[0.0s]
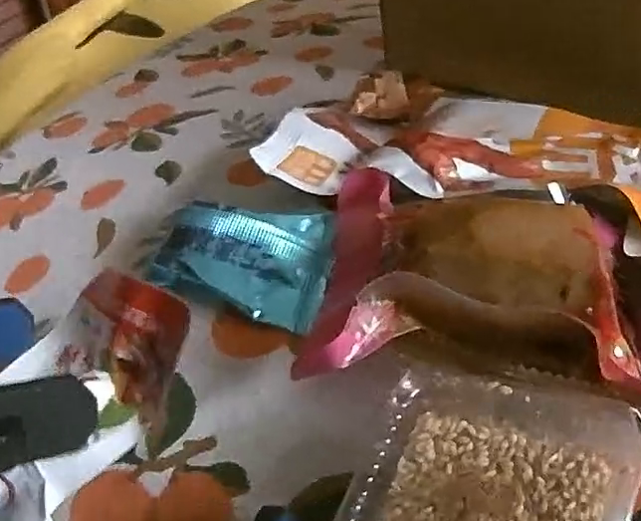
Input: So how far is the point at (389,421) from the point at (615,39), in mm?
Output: 172 mm
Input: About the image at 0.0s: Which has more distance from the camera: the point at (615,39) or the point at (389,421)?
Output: the point at (615,39)
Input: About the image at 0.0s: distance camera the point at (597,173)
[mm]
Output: 176 mm
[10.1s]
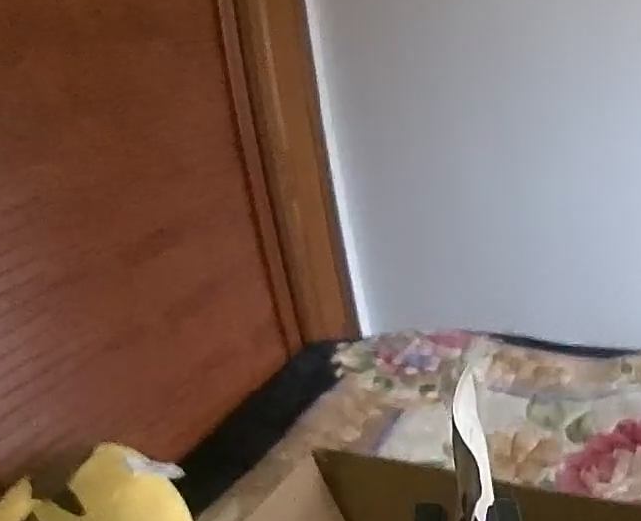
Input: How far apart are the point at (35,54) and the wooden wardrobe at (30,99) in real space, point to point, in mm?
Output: 67 mm
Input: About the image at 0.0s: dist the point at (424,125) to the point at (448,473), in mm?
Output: 133 mm
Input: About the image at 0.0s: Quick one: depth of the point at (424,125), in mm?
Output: 207 mm
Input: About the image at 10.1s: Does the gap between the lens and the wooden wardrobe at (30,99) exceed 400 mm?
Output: yes
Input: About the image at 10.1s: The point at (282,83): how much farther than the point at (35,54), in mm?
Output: 1217 mm
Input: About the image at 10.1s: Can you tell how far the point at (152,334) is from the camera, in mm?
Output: 986 mm
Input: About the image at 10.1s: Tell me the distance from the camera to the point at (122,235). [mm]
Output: 943 mm
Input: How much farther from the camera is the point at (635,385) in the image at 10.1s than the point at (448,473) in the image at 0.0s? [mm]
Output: 908 mm
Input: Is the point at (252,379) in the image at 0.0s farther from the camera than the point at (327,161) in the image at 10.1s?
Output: no
